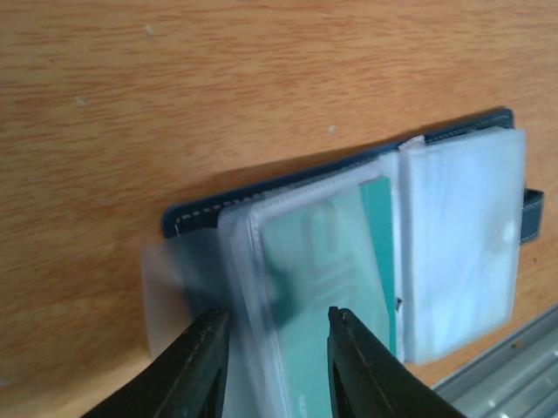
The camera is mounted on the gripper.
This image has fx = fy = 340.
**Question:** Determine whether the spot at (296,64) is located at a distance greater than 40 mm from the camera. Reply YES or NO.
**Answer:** YES.

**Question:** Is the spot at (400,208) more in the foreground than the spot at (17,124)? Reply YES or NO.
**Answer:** NO.

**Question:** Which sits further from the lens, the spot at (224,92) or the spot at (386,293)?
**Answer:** The spot at (386,293).

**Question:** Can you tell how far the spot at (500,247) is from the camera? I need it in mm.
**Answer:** 157 mm.

